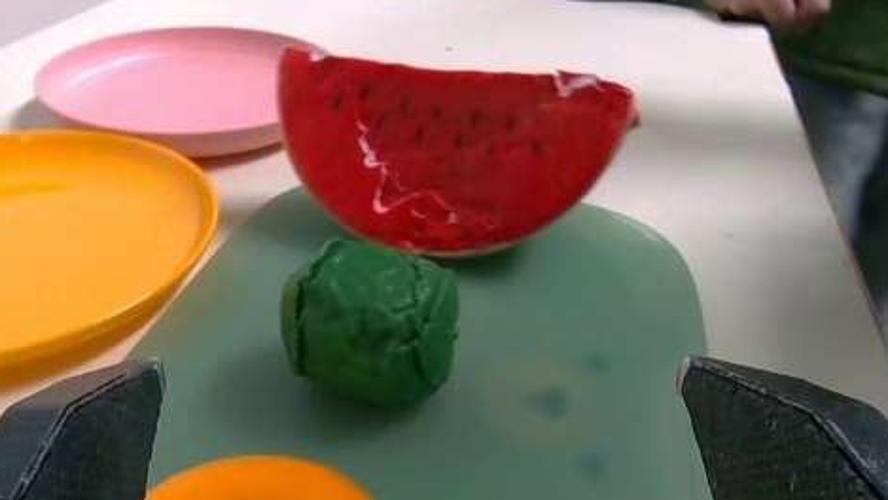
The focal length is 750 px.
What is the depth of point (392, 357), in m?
0.23
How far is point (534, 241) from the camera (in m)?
0.35
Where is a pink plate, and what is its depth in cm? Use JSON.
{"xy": [195, 89], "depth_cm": 49.5}
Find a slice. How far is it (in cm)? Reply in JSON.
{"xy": [440, 163], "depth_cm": 31.8}
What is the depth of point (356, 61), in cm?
32.3
